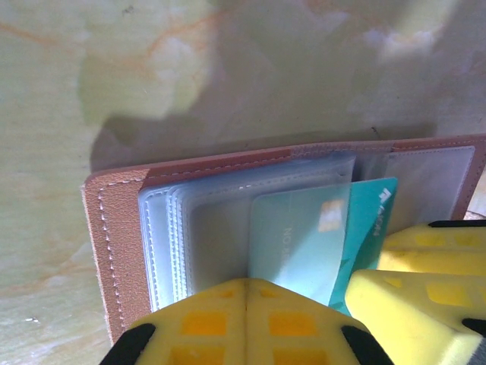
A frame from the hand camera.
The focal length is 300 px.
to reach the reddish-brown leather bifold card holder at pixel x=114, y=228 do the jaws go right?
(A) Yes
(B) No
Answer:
(B) No
